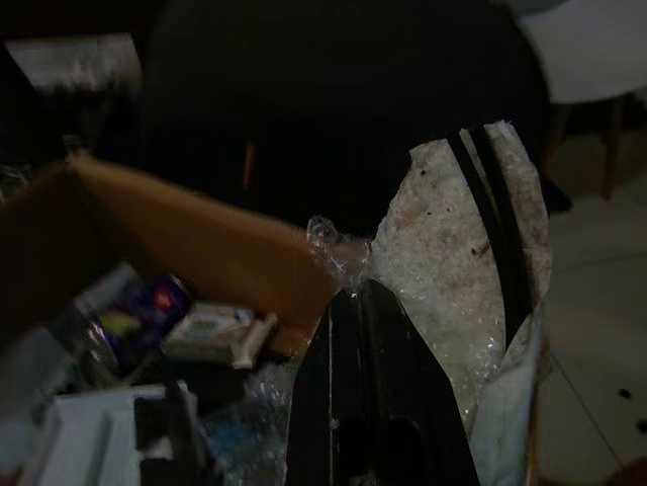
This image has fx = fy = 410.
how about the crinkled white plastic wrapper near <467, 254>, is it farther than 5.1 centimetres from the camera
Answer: yep
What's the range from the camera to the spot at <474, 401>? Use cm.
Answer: about 9.5 centimetres
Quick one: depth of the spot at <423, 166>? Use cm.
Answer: about 11.2 centimetres
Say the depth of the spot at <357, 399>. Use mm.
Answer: about 69 millimetres
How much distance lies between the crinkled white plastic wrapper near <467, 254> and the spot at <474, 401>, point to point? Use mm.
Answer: about 38 millimetres
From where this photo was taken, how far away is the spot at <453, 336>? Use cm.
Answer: about 10.6 centimetres
